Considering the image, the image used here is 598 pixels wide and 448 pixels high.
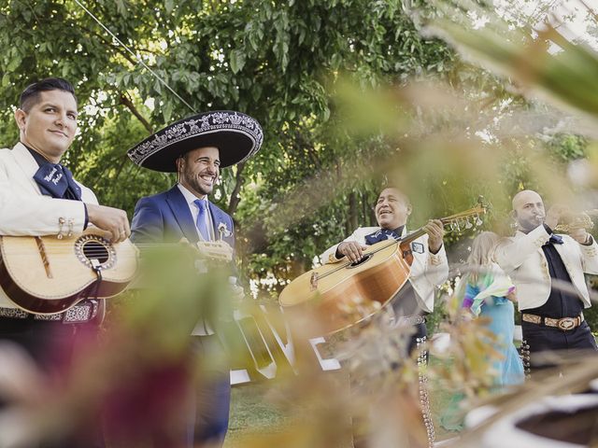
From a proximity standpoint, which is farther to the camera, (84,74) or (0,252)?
(84,74)

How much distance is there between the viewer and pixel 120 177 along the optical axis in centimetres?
582

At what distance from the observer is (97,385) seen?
27 cm

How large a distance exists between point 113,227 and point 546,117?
129cm

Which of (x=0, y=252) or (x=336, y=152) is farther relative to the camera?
(x=0, y=252)

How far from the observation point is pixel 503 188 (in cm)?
36

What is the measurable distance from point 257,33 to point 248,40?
0.22 meters

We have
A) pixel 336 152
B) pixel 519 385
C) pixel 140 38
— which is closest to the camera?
pixel 519 385

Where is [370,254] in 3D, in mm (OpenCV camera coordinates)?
(343, 146, 3141)

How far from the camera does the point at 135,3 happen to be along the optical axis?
547 cm

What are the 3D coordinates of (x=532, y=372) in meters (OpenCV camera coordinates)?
(0.12, 0.08, 0.34)

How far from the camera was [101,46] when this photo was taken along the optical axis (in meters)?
5.18

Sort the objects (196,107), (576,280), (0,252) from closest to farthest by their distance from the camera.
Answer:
1. (0,252)
2. (576,280)
3. (196,107)

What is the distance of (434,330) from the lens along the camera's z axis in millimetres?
389

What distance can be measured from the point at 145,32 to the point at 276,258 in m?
5.64

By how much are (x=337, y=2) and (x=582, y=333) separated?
2.42 meters

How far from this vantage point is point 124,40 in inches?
215

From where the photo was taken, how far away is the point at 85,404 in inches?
10.3

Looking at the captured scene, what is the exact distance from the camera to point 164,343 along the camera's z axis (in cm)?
29

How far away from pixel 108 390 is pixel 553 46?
25 cm

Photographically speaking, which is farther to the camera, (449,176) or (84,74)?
(84,74)

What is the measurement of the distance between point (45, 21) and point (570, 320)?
4288mm

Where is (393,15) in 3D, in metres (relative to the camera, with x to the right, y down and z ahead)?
(0.22, -0.48, 1.50)
